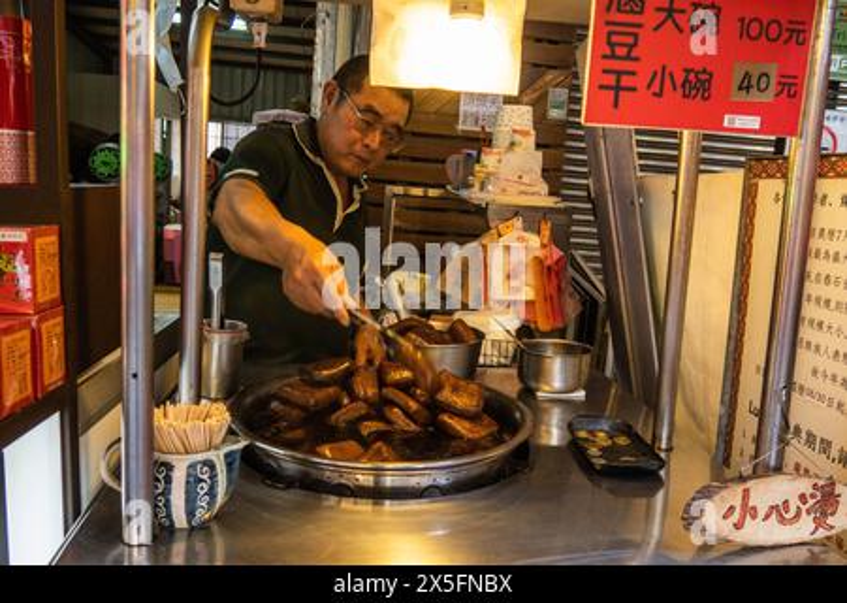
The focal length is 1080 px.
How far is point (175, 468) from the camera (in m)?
1.58
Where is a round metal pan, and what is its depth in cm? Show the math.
Pixel: (384, 472)
Edges: (253, 449), (524, 460)
Size in the image = sqrt((524 - 253)**2 + (460 - 449)**2) = 271 px
True size ~ 44.9 cm
Distance = focal length * true size / size in the image = 1080 * 44.9 / 271 = 178.9 cm
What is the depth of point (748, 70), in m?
1.73
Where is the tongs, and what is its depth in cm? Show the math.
Pixel: (403, 351)
Edges: (351, 304), (437, 385)
Size in the image = sqrt((437 - 351)**2 + (385 - 304)**2) = 118 px
True size ~ 24.3 cm
Distance = focal length * true size / size in the image = 1080 * 24.3 / 118 = 222.4 cm
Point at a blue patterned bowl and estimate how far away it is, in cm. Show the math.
Pixel: (187, 483)
Edges: (111, 487), (238, 477)
Size in the image = sqrt((238 - 111)**2 + (487 - 477)**2) = 127 px
True size ~ 18.8 cm
Distance = focal length * true size / size in the image = 1080 * 18.8 / 127 = 159.9 cm
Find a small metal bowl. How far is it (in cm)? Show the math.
Pixel: (554, 364)
Edges: (518, 364), (590, 366)
Size in the image = sqrt((590 - 518)**2 + (366 - 364)**2) = 72 px
True size ~ 15.7 cm
Distance = focal length * true size / size in the image = 1080 * 15.7 / 72 = 235.5 cm
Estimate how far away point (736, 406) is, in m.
2.13
